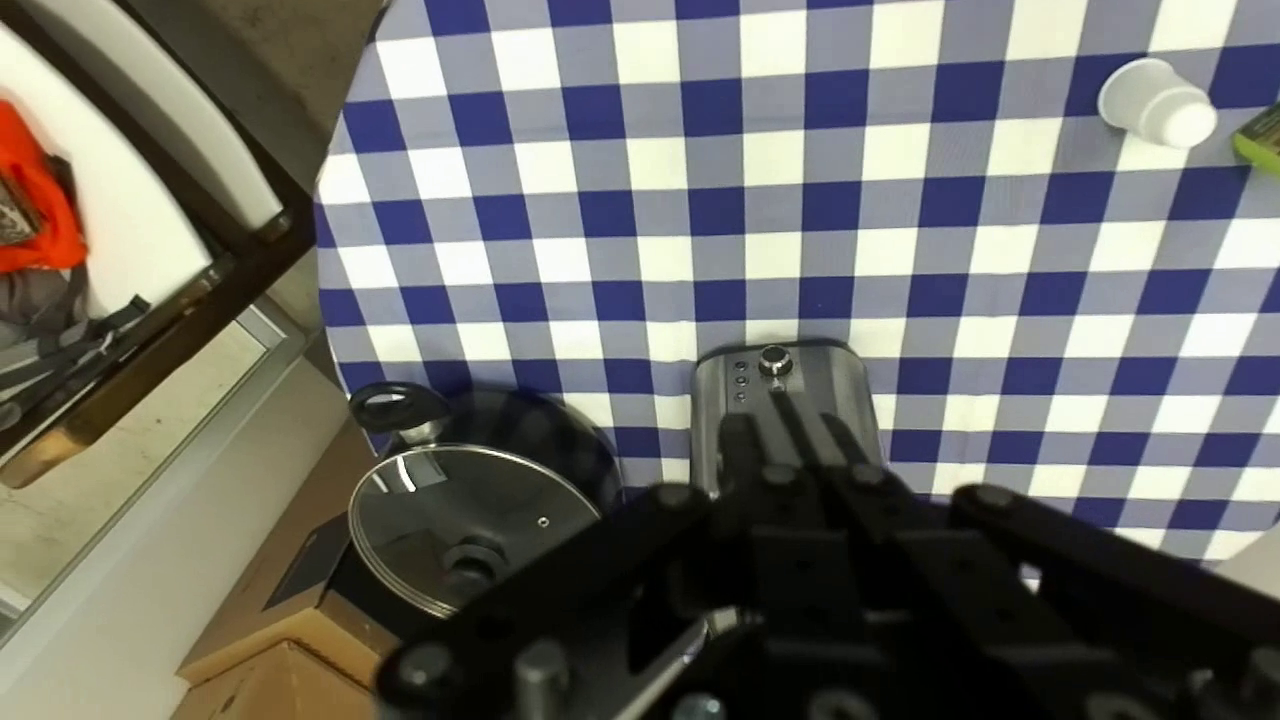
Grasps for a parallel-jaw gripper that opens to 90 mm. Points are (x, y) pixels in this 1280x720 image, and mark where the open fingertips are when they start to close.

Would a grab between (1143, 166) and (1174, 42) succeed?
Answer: Yes

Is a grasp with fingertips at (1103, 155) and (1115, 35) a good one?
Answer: No

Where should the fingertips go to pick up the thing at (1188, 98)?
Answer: [[1118, 145], [1196, 64]]

